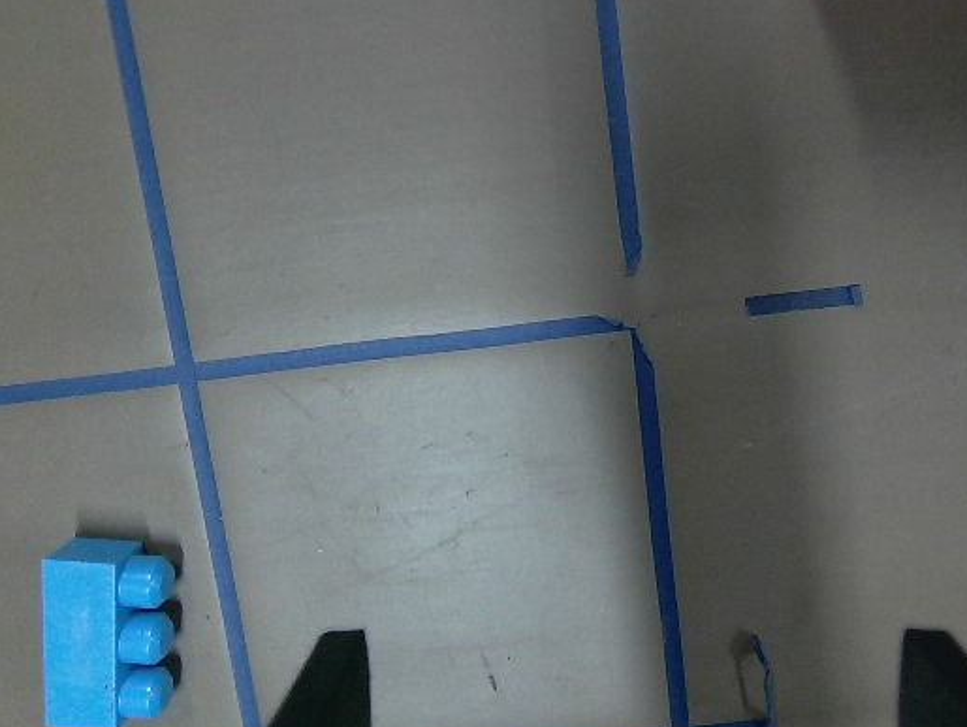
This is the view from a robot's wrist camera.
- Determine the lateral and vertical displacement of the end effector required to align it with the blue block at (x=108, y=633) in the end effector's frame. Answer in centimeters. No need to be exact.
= left by 25 and down by 13
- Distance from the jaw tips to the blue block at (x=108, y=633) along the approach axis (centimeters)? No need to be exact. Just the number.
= 27
